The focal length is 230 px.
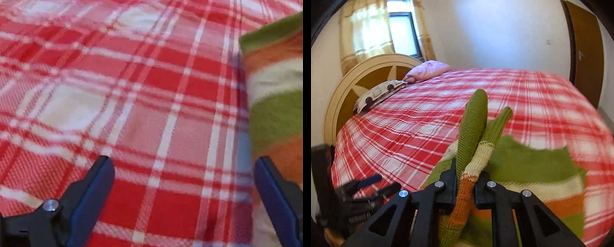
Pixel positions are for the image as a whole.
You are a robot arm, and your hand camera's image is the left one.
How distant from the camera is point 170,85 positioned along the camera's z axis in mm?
198

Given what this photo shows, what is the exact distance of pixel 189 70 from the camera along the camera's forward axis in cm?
21.3

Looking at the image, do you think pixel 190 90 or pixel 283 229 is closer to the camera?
pixel 283 229

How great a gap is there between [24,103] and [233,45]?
0.768ft

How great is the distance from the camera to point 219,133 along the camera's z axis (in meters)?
0.173

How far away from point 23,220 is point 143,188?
7.9 centimetres

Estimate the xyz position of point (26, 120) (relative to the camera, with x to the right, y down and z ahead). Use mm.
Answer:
(-97, 0, 157)

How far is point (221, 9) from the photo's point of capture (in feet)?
1.039

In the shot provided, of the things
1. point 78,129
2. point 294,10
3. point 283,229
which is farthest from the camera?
point 294,10

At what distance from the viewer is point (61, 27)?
0.773ft

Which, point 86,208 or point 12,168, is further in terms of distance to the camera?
point 12,168

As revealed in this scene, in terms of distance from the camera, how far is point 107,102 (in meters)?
0.179

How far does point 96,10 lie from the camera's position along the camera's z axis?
26.8 centimetres

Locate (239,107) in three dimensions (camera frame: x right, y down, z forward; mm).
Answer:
(78, -14, 194)

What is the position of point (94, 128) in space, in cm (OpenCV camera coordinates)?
(-4.1, 0.4, 16.3)

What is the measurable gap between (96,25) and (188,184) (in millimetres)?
205

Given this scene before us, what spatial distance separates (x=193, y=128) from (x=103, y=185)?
0.299 ft

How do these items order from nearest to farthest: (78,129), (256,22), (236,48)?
(78,129) → (236,48) → (256,22)

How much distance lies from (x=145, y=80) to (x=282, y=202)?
0.151m

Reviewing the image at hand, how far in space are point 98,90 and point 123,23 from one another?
11.4 cm

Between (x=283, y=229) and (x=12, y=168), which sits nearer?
(x=283, y=229)

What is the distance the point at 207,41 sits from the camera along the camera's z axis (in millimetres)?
251

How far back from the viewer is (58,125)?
160 millimetres
